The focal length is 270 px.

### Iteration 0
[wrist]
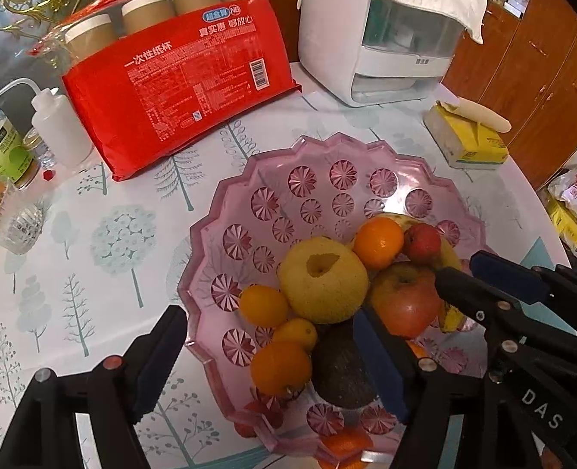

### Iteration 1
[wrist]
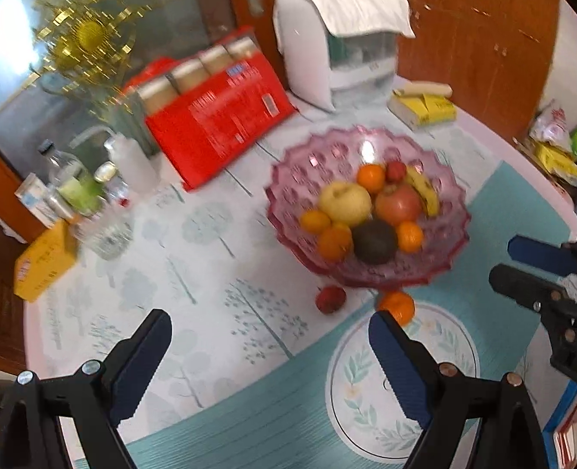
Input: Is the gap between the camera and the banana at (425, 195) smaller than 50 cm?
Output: Yes.
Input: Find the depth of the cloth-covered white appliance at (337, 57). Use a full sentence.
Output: The depth of the cloth-covered white appliance at (337, 57) is 42.2 cm.
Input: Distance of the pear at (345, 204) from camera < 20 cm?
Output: No.
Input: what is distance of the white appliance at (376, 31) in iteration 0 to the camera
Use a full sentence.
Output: Measured from the camera, the white appliance at (376, 31) in iteration 0 is 24.8 cm away.
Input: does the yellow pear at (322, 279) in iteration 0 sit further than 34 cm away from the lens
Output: No.
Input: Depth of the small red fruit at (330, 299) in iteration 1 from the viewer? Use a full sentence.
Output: Measured from the camera, the small red fruit at (330, 299) in iteration 1 is 29.5 cm away.
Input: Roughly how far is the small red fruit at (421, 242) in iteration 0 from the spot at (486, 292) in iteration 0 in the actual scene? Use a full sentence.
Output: Taking depth into account, the small red fruit at (421, 242) in iteration 0 and the spot at (486, 292) in iteration 0 are 10.0 cm apart.
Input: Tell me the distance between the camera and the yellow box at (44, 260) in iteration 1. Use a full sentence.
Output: The yellow box at (44, 260) in iteration 1 appears at a camera distance of 35.1 cm.
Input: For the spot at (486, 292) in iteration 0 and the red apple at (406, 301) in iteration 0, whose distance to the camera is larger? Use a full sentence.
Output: For the spot at (486, 292) in iteration 0 versus the red apple at (406, 301) in iteration 0, the deeper object is the red apple at (406, 301) in iteration 0.
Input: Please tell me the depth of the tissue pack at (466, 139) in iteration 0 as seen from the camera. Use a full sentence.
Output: The camera sees the tissue pack at (466, 139) in iteration 0 at a depth of 30.6 cm.
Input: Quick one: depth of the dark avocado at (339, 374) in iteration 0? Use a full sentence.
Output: Looking through the camera, the dark avocado at (339, 374) in iteration 0 is about 15.0 cm away.
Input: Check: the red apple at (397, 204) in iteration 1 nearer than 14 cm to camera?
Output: No.
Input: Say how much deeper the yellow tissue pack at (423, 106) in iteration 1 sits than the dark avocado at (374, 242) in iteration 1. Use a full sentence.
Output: Along the optical axis, the yellow tissue pack at (423, 106) in iteration 1 lies beyond the dark avocado at (374, 242) in iteration 1 by 17.4 cm.
